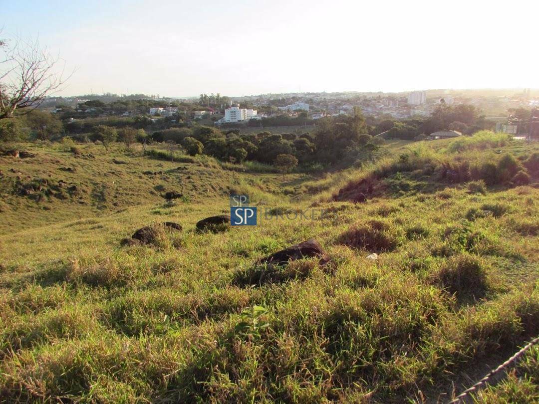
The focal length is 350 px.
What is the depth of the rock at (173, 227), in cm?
657.0
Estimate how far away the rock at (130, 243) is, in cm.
573.8
